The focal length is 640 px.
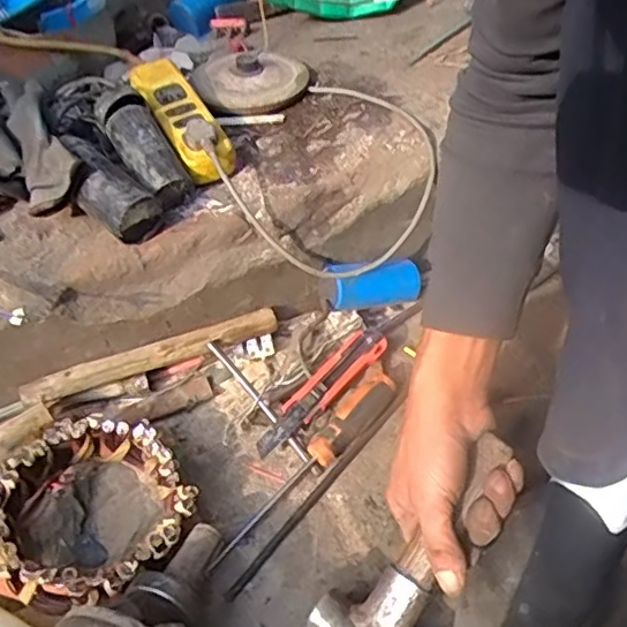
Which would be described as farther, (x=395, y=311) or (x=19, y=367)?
(x=395, y=311)

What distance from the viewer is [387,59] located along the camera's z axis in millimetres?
842

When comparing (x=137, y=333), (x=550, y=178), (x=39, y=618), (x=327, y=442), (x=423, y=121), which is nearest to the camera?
(x=550, y=178)

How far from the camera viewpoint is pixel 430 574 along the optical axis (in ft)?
1.497

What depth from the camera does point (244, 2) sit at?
949mm

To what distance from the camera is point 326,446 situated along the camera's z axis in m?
0.599

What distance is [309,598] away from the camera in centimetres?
52.4

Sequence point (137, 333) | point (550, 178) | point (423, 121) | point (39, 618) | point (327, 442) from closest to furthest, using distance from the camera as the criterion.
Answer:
point (550, 178) < point (39, 618) < point (327, 442) < point (137, 333) < point (423, 121)

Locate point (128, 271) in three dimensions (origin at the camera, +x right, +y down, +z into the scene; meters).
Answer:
(-0.182, -0.041, 0.635)

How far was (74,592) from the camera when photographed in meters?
0.483

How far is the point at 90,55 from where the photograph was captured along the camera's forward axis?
81.3 centimetres

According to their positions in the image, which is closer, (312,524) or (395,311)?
(312,524)

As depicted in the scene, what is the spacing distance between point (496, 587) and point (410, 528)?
80 millimetres

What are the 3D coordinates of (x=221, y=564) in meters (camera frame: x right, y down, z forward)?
(-0.078, 0.214, 0.550)

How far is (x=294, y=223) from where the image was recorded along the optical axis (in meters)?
0.685

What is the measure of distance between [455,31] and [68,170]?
0.560 metres

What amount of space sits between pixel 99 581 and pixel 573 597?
349 millimetres

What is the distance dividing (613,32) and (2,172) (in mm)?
603

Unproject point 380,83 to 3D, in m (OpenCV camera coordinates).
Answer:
(0.083, -0.282, 0.790)

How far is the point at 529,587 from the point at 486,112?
0.338m

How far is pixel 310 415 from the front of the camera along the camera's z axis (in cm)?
63.0

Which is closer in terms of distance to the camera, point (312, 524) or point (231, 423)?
point (312, 524)

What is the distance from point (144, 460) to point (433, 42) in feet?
2.127
